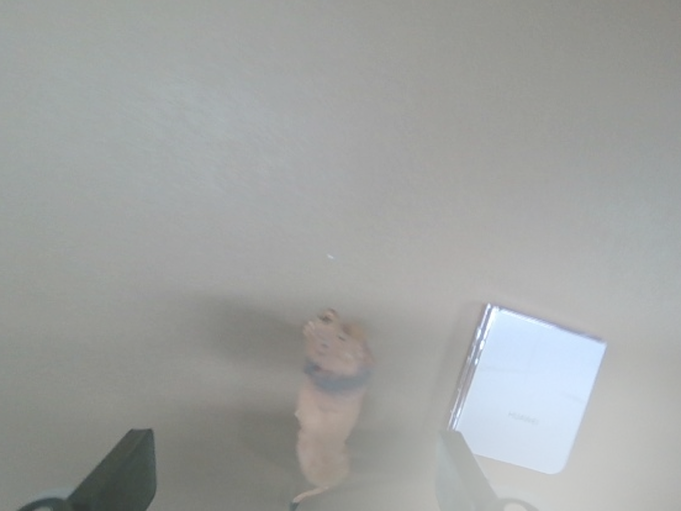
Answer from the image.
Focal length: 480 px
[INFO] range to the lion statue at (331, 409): 0.25 m.
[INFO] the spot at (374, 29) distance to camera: 0.26 m.
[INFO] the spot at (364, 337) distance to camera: 0.27 m.
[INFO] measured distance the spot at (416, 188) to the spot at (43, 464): 0.27 m.
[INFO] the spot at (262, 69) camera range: 0.26 m.
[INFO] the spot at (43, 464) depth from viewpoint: 0.27 m.
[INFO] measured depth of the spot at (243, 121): 0.26 m.
